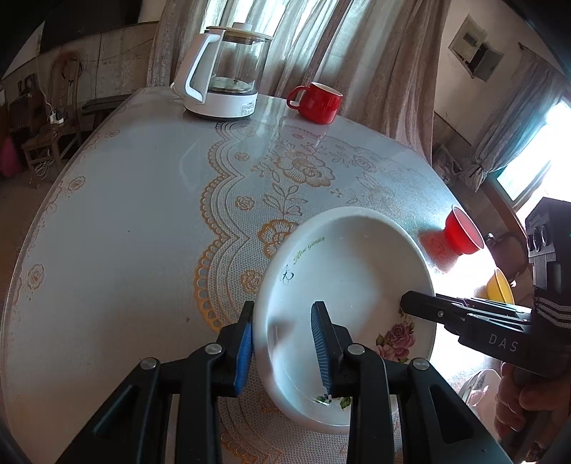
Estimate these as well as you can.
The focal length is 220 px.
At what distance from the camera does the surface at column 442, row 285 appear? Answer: About 25.8 cm
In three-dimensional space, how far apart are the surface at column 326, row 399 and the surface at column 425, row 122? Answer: About 209.6 cm
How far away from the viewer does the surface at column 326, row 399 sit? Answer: About 10.4 cm
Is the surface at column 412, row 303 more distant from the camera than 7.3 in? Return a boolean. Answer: False
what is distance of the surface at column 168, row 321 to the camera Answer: About 12.9 cm
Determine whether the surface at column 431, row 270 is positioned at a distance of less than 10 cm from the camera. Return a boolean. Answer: False
